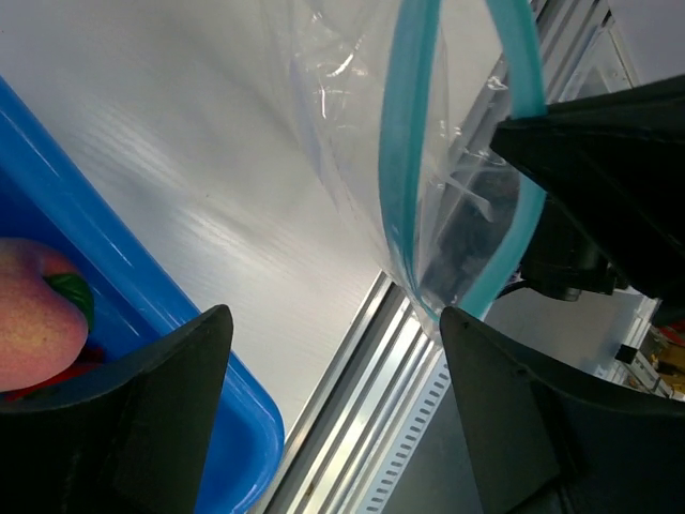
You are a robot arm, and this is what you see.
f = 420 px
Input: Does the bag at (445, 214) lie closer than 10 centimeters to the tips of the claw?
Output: no
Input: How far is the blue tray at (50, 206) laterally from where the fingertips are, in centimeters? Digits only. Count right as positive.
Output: -10.2
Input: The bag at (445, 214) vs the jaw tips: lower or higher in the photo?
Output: higher
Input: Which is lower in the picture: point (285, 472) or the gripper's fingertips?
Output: point (285, 472)
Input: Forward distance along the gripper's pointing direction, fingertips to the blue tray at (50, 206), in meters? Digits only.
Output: 0.027
